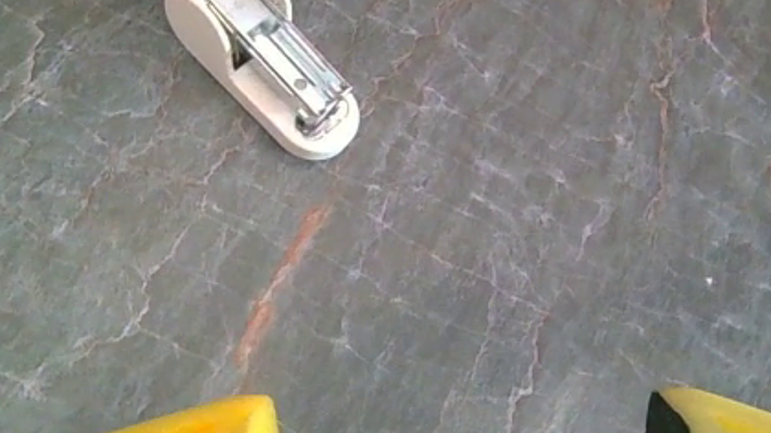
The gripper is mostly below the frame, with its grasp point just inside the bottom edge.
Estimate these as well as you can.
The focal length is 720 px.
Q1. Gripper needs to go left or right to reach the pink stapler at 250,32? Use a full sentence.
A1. Compared with the jaws, the pink stapler at 250,32 is off to the left.

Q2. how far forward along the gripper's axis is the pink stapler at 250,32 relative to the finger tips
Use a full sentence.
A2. Ignoring sideways offset, the pink stapler at 250,32 is ahead of the fingertips along the gripper's axis by 13.6 cm.

